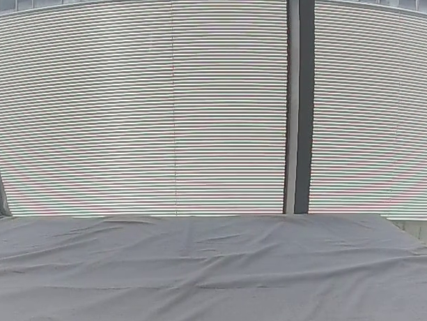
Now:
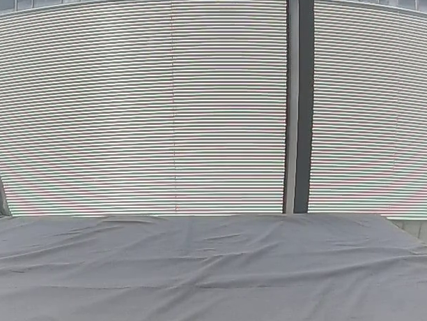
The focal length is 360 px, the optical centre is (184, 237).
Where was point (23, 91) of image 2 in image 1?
[26, 91]
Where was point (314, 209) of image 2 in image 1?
[314, 209]
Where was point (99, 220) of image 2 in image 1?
[99, 221]
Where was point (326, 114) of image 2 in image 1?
[325, 114]
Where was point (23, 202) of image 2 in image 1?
[27, 201]
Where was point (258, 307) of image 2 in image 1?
[258, 307]
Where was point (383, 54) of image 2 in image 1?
[383, 54]
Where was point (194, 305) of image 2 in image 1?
[194, 306]
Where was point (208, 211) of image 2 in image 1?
[209, 212]
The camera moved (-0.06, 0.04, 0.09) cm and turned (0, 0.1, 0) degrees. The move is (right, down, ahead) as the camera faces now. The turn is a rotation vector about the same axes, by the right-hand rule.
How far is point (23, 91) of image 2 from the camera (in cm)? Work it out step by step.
In image 1: (26, 91)
Lens distortion: too large to triangulate
Estimated depth ≈ 141.1 cm
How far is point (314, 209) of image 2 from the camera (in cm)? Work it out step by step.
In image 1: (314, 209)
Lens distortion: too large to triangulate
Estimated depth ≈ 148.0 cm
